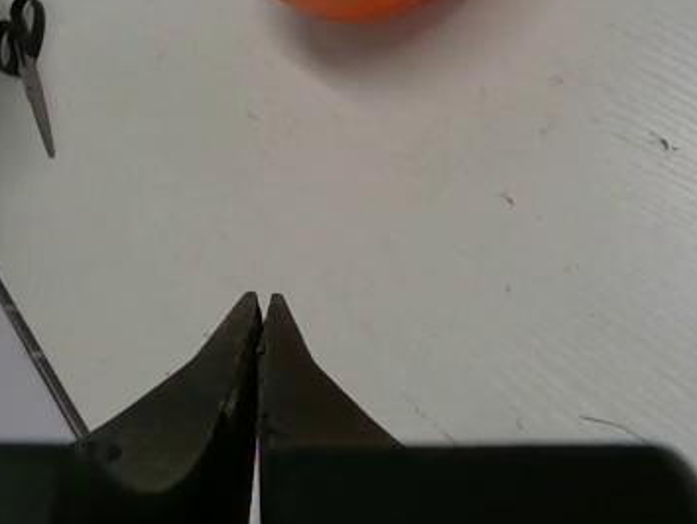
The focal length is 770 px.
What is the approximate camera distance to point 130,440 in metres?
0.080

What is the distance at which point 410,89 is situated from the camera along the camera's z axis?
1.168 feet

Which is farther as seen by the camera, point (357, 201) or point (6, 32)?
point (6, 32)

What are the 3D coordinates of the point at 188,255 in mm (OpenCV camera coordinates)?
(-90, -4, 427)

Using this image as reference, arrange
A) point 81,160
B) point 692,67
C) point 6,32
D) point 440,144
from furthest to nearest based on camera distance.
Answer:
point 6,32 → point 81,160 → point 440,144 → point 692,67

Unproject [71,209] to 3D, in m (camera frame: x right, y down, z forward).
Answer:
(-0.186, -0.035, 0.505)

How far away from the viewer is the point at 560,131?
0.309 meters

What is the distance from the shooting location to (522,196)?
12.36 inches

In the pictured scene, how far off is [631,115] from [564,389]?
10.5cm

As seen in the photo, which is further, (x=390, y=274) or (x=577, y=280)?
(x=390, y=274)

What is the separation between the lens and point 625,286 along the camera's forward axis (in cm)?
28.4

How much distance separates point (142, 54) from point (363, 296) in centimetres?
24.8

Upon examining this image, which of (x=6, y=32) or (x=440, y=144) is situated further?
(x=6, y=32)

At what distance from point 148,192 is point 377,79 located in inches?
6.61

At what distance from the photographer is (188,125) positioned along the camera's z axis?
448mm

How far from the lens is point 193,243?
42.6 cm

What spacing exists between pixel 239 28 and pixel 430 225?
0.599ft

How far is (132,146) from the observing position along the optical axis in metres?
0.477

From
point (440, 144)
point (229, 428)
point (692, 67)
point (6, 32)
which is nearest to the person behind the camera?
point (229, 428)

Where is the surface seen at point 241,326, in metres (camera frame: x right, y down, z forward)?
(-0.018, 0.011, 0.128)

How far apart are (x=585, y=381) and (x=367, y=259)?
111 millimetres

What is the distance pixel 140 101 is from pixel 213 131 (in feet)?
0.258

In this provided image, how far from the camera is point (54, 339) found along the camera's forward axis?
490 mm
